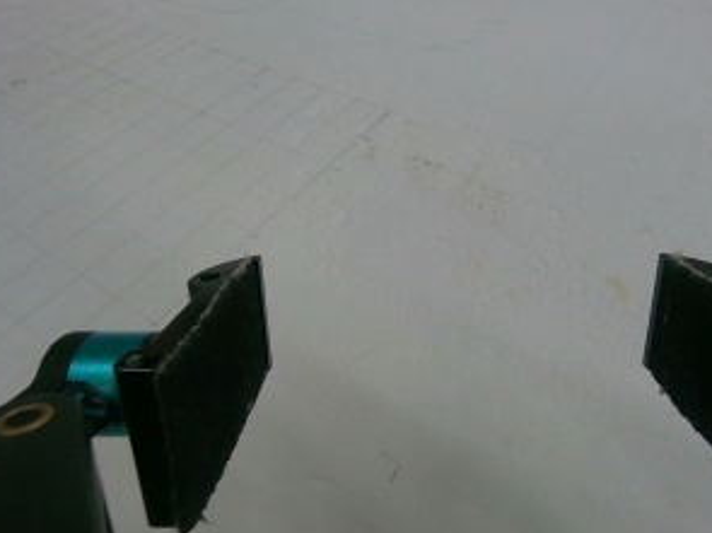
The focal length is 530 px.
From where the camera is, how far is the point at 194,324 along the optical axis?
78 millimetres

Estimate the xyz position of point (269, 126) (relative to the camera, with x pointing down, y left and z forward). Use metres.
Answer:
(-0.066, 0.040, 0.250)

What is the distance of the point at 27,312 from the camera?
18.9 centimetres

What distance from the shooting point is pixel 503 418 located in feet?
0.485

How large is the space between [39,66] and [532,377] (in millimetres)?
306

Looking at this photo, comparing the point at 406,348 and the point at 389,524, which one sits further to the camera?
the point at 406,348

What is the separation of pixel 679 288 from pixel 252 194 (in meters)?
0.169

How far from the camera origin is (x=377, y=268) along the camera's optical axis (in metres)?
0.188

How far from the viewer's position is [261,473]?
145 mm

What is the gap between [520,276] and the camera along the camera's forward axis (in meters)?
0.181

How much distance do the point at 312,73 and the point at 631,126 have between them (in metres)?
0.161

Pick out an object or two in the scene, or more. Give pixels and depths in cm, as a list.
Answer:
- white gridded mat [435, 160]: 22.6 cm

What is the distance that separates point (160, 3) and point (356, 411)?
1.025ft

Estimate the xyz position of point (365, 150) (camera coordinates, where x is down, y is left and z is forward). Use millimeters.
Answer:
(-51, -5, 233)

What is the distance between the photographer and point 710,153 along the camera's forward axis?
0.216 metres

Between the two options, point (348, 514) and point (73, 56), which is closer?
point (348, 514)

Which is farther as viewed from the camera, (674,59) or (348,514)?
(674,59)

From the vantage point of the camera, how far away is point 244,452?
149mm
